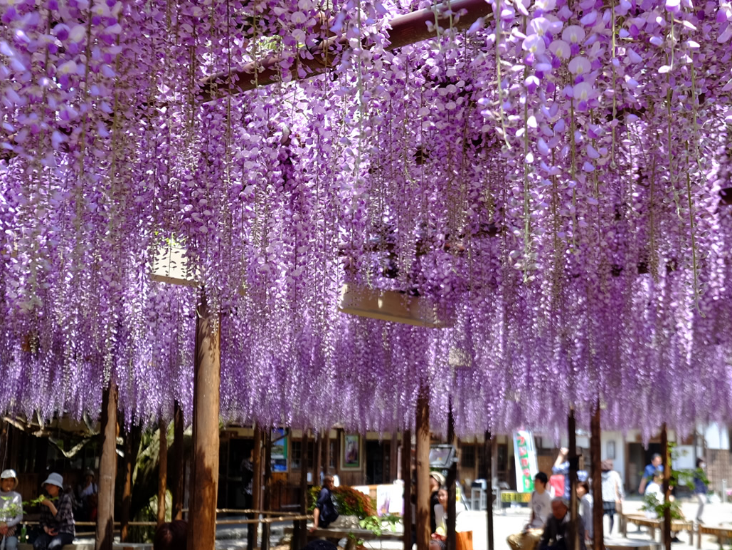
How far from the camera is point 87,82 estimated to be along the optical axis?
2011 mm

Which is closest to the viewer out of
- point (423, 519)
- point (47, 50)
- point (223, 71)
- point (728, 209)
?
point (47, 50)

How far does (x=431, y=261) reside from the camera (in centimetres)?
582

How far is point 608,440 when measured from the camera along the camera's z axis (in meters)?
30.3

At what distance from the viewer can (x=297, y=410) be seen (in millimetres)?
12738

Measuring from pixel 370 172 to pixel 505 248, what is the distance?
1.28 meters

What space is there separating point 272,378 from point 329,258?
5.19m

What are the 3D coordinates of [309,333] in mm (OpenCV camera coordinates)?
(-431, 445, 7016)

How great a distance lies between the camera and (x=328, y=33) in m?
2.54

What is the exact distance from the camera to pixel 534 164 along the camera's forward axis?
276 centimetres

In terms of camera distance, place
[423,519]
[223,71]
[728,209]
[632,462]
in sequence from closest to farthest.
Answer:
[223,71], [728,209], [423,519], [632,462]

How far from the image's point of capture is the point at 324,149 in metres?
3.81

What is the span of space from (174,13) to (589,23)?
105 centimetres

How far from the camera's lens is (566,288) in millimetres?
5816

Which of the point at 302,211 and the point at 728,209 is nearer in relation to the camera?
the point at 302,211

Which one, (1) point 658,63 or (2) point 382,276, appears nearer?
(1) point 658,63

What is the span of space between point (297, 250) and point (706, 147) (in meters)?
2.38

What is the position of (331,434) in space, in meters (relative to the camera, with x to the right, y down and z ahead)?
(-0.77, 3.66, 20.92)

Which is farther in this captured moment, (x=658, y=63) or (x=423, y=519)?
(x=423, y=519)

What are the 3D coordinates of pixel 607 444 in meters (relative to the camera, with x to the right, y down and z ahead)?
(8.09, 5.66, 30.09)

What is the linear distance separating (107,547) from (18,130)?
472cm

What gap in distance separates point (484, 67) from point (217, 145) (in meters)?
1.19

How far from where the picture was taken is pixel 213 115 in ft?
10.9
